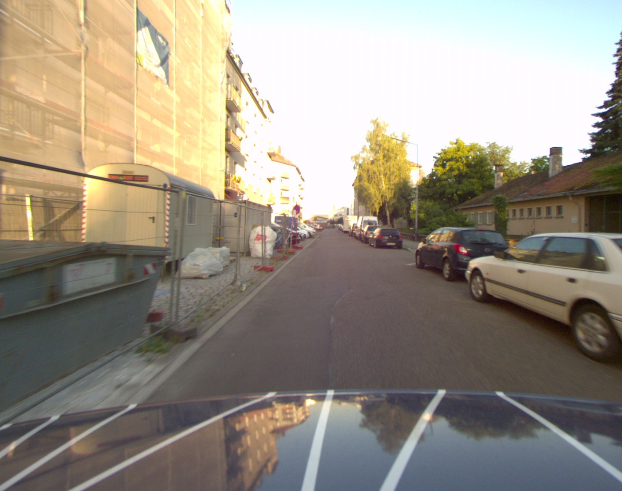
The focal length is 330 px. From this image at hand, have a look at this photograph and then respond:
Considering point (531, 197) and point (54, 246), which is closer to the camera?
point (54, 246)

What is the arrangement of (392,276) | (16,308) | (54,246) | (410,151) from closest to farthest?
(16,308)
(392,276)
(54,246)
(410,151)

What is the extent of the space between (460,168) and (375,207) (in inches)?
605

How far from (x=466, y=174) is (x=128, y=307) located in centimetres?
4687

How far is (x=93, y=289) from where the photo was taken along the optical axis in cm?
376

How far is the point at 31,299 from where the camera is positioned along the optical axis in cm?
306

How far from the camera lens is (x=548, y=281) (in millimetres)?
4197

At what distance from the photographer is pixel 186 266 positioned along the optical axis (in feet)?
30.6

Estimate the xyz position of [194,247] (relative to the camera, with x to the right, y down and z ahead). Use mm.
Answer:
(-3587, 49, 10582)

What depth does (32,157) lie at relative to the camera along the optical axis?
9.33 m

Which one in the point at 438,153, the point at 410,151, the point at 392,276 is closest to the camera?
the point at 392,276

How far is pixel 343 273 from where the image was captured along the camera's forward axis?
10824 mm

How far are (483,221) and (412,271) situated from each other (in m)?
24.6

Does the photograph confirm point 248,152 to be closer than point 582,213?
No

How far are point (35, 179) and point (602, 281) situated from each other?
13.2 metres

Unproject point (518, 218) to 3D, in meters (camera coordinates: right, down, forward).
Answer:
(16.83, -2.15, 25.50)

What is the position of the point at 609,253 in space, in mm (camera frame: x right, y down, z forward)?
(3458, 92, 3593)

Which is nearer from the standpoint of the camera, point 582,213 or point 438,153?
point 582,213

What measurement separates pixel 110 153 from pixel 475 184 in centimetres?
3976

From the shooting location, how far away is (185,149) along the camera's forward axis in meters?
19.6

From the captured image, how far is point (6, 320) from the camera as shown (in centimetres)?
288

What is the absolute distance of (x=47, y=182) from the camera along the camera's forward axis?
34.3ft

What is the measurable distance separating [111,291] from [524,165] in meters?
67.3
